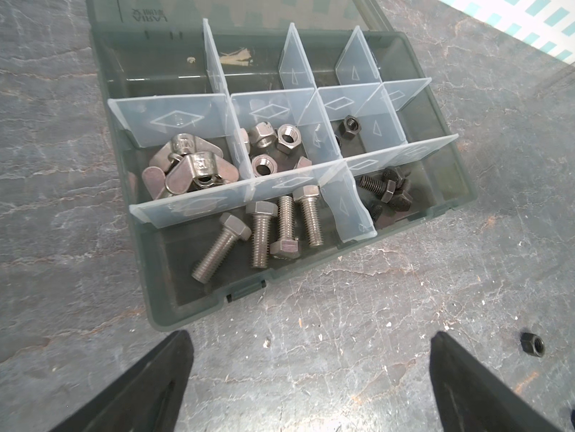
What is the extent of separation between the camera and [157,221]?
0.174 meters

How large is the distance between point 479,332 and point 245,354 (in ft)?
0.824

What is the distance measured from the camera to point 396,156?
23.0 centimetres

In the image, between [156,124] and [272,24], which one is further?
[272,24]

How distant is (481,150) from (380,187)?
0.719 feet

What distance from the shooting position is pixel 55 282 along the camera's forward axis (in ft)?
0.575

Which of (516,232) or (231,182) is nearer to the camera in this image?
(231,182)

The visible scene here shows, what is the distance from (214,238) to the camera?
0.201m

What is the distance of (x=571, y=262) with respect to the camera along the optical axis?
1.051 ft

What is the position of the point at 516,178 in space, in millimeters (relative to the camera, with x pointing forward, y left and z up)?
(332, -346, 52)

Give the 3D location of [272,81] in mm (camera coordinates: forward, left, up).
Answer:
(254, 15, 133)

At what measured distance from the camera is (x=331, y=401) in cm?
19.8

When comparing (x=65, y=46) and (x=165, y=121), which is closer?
(x=165, y=121)

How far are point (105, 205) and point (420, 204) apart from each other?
300 mm

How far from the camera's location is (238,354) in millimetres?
191

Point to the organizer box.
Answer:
(189, 312)

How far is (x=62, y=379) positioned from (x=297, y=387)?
15.3cm

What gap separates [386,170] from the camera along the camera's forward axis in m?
0.249
